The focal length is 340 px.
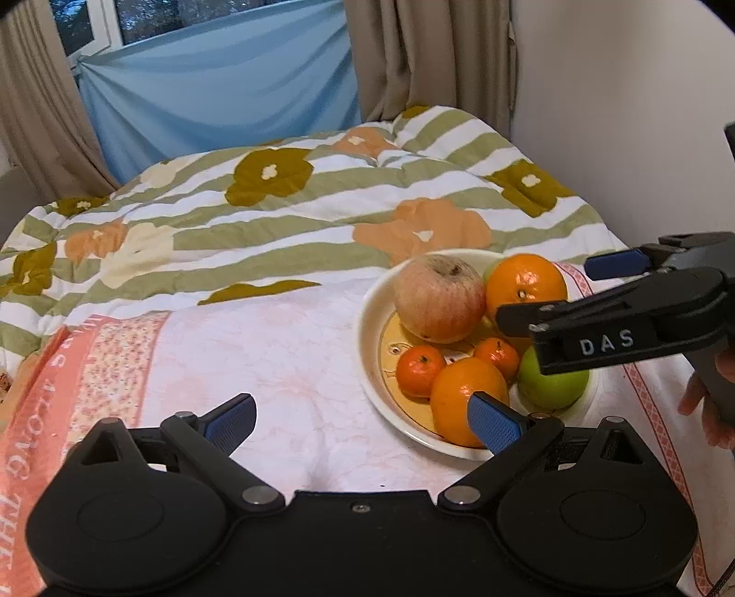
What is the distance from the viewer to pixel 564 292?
209 millimetres

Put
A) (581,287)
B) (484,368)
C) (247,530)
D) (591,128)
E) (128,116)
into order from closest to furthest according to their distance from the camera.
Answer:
1. (247,530)
2. (484,368)
3. (581,287)
4. (591,128)
5. (128,116)

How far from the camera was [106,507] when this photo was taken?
1.80 inches

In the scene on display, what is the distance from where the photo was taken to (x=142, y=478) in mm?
58

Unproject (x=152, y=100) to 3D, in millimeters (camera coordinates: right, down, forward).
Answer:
(-865, -906, 1003)

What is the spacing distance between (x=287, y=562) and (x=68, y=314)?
975 mm

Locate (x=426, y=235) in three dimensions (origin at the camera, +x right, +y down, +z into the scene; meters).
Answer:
(0.130, -0.167, 0.665)

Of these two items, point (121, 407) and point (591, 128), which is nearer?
point (121, 407)

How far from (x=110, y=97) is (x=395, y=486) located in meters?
1.666

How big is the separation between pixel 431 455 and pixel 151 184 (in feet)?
4.083

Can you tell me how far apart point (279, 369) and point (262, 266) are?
422mm

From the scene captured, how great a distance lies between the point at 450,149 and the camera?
0.915 metres

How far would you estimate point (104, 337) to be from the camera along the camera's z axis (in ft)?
1.067

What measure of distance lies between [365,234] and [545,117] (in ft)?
2.965

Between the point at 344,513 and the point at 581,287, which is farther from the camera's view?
the point at 581,287

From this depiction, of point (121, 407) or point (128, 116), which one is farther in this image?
point (128, 116)

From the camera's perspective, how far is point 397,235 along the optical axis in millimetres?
675

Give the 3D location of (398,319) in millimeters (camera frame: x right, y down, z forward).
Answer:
(31, 0, 298)

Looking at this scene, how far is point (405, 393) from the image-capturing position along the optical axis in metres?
0.245

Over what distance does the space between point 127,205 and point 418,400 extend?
1.177 meters

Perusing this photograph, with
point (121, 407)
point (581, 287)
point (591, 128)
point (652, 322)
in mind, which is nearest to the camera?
point (652, 322)

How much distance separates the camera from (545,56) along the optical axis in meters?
0.790

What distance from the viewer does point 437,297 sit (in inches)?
9.26
